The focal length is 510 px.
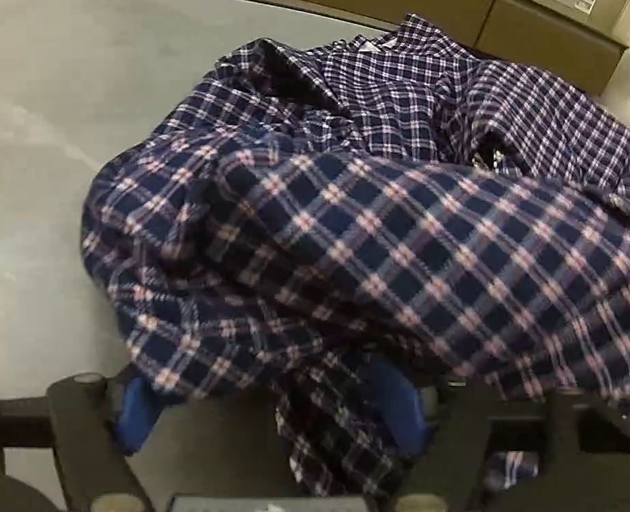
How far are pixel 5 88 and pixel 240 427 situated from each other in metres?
0.245

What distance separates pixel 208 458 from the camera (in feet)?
0.502

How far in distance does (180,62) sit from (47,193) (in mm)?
160

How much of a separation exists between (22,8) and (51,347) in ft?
1.090

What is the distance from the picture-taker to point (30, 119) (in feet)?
0.799

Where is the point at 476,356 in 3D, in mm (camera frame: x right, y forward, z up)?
(47, 143, -29)

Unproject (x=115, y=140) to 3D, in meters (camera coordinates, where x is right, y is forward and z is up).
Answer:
(-0.104, 0.250, 0.061)

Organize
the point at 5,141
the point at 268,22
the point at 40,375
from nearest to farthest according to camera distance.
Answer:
1. the point at 40,375
2. the point at 5,141
3. the point at 268,22

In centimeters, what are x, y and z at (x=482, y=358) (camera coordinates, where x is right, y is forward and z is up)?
(4.9, 14.3, -3.0)

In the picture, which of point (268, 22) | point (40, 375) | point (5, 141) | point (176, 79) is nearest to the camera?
point (40, 375)

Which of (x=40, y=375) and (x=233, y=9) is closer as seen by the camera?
(x=40, y=375)

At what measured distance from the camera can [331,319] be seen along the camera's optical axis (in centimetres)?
14.8

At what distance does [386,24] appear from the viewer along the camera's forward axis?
4.750 feet

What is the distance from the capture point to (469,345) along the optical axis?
0.143m

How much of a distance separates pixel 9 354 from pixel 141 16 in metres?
0.319

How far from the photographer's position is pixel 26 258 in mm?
183

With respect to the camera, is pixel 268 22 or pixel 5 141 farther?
pixel 268 22

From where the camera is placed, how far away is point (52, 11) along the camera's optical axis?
0.344m

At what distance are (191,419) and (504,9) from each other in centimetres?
164.4

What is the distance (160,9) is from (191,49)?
0.084 meters

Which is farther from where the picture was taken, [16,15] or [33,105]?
[16,15]

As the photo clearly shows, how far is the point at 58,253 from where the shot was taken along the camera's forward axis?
0.626 ft

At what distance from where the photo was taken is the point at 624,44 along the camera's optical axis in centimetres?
149.0
